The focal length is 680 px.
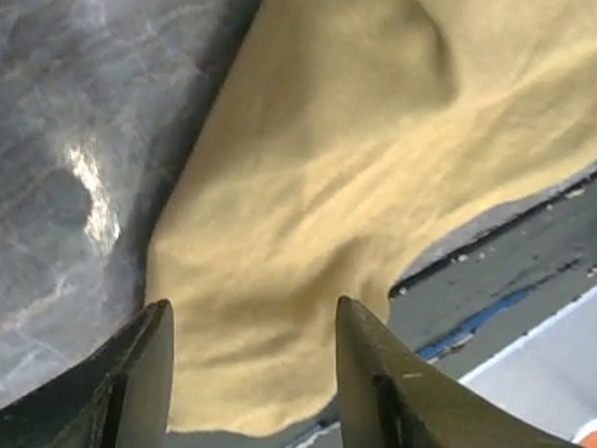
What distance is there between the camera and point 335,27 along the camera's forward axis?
0.129m

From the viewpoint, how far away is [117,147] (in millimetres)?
138

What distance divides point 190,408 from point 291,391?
3.4cm

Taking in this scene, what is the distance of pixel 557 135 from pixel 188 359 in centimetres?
13.2

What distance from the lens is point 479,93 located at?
5.79 inches

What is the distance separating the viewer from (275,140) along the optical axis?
0.137m

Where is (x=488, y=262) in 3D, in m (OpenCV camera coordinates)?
(0.082, 0.017, 0.301)

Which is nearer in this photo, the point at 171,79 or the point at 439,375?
the point at 439,375

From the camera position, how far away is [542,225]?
31.5cm

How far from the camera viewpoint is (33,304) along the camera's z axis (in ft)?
0.495

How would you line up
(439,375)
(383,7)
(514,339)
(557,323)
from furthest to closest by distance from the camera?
1. (557,323)
2. (514,339)
3. (383,7)
4. (439,375)

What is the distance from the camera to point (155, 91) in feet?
0.444

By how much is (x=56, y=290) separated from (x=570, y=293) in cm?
32.6

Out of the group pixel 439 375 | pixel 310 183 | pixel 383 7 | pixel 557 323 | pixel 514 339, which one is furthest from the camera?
pixel 557 323

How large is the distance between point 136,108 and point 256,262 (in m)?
0.053

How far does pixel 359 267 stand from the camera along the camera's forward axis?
0.683 feet

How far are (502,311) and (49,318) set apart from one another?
0.805ft

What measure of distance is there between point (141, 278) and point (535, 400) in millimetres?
445

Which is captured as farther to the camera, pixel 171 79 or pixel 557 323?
pixel 557 323

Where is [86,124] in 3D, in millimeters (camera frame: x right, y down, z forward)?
(-41, -19, 130)

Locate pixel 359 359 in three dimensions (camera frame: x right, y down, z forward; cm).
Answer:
(1.0, 2.3, 11.4)

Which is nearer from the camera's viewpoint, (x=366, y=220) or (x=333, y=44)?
(x=333, y=44)

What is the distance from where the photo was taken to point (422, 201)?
0.210m
